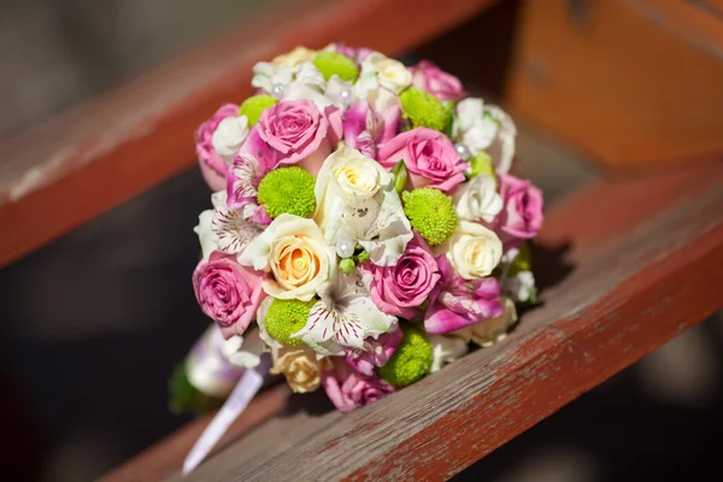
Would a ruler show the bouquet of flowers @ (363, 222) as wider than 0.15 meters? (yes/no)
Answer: yes
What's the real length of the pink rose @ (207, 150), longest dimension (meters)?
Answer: 0.054 meters or so.
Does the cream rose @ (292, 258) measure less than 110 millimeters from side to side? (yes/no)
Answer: yes
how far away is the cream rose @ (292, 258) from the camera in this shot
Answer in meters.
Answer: Roughly 0.680 meters.
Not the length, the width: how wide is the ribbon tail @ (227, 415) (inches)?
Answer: 0.5 inches or so.
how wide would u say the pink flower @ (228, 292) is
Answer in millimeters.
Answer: The pink flower @ (228, 292): about 47 millimeters.
